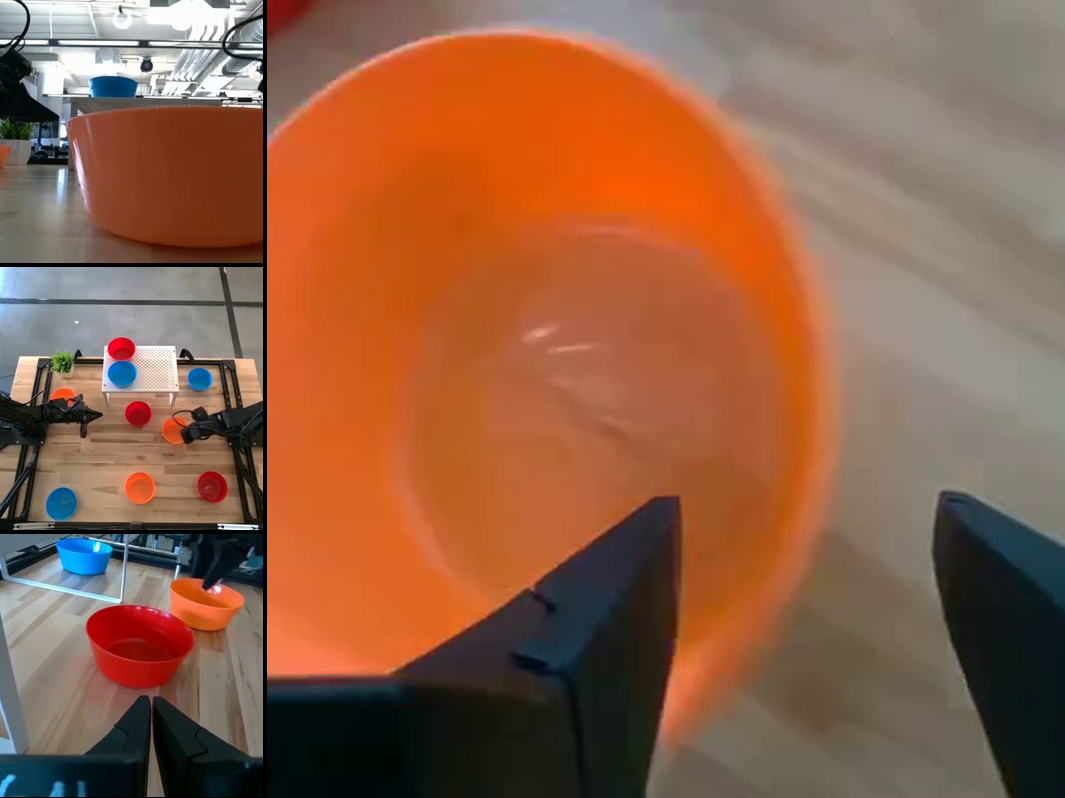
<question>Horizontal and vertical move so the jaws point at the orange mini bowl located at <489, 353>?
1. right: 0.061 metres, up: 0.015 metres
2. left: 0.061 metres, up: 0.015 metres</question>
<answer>2</answer>
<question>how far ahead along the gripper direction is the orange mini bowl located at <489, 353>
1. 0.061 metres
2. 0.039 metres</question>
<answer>2</answer>
